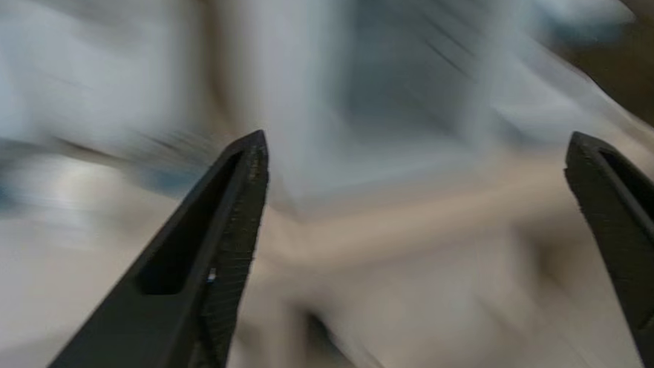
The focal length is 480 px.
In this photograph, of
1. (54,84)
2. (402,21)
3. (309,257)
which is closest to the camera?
(402,21)

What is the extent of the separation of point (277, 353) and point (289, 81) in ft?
1.412

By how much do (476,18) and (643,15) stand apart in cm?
212.6

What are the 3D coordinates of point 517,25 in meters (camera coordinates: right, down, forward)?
(0.272, -0.227, 0.657)

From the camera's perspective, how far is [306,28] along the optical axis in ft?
1.833

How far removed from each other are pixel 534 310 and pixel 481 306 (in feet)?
0.818

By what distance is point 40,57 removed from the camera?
74.1 cm

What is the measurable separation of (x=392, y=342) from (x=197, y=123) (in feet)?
1.993

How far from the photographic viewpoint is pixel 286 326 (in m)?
0.746

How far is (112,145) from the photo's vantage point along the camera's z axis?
0.804 meters

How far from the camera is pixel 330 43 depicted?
1.906 feet

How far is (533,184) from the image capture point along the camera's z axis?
0.856m

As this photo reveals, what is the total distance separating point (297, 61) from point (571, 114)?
74.1cm

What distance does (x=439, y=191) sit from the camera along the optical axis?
820mm

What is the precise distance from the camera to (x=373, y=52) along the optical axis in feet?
2.022

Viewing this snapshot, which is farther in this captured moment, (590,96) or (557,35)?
(590,96)

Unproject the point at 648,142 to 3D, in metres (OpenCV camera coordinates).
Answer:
(0.676, -0.086, 0.943)

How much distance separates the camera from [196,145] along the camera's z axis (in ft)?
2.622

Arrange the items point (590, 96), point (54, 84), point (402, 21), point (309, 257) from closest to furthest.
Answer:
1. point (402, 21)
2. point (309, 257)
3. point (54, 84)
4. point (590, 96)

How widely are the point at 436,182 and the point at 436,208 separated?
4.7cm

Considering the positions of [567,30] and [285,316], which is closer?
[285,316]

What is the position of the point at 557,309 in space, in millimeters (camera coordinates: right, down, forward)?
(620, 336, 1246)

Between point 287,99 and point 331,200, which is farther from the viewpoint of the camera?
point 331,200
